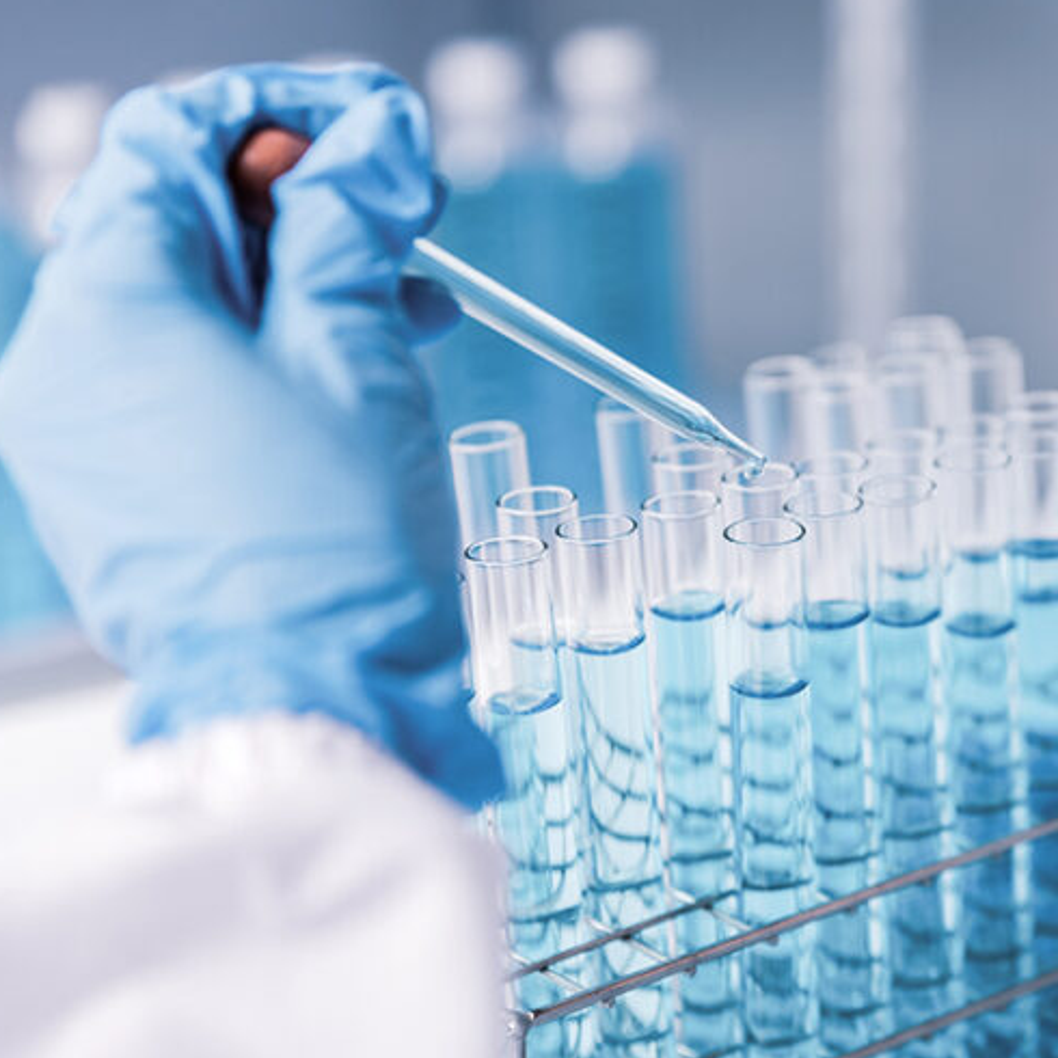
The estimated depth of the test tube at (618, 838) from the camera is 60 cm.
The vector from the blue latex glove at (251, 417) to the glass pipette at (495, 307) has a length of 6 cm.
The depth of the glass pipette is 61 cm.
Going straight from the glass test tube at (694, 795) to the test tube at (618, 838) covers 2 cm.
